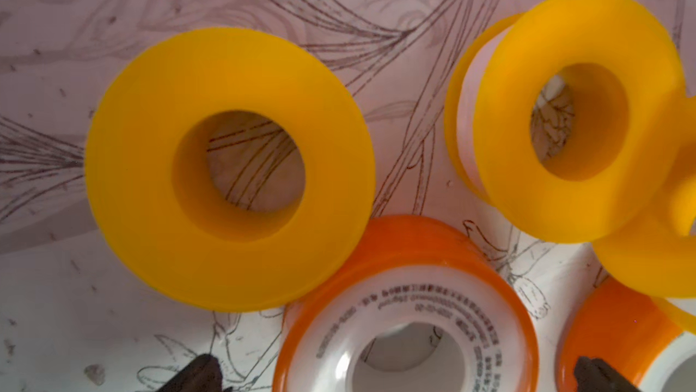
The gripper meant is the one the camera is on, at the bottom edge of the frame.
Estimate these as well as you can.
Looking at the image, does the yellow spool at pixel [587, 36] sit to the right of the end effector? yes
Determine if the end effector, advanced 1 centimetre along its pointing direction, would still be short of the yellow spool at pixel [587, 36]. yes
